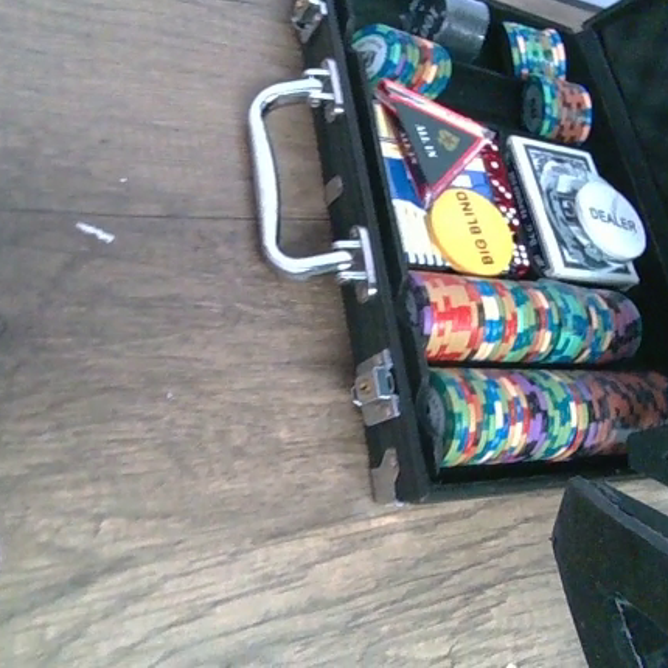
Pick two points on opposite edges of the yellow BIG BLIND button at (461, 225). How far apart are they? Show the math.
True size: about 4.7 cm
Edges: (436, 200), (506, 269)
Size in the image = sqrt((506 - 436)^2 + (269 - 200)^2) = 98 px
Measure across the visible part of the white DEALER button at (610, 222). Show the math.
True size: about 4.8 cm
Edges: (584, 185), (635, 257)
Size in the image = sqrt((635 - 584)^2 + (257 - 185)^2) = 88 px
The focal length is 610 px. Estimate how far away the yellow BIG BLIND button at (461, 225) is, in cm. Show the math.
Depth = focal length * true size / size in the image = 610 * 4.7 / 98 = 29.3 cm
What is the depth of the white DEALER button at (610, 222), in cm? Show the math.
Depth = focal length * true size / size in the image = 610 * 4.8 / 88 = 33.3 cm
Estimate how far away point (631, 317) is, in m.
0.297
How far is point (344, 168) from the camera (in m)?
0.288
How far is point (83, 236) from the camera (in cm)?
24.2
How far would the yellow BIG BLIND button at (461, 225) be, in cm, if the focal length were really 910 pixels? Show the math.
Depth = focal length * true size / size in the image = 910 * 4.7 / 98 = 43.6 cm
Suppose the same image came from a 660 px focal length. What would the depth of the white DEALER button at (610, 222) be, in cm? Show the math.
Depth = focal length * true size / size in the image = 660 * 4.8 / 88 = 36.0 cm
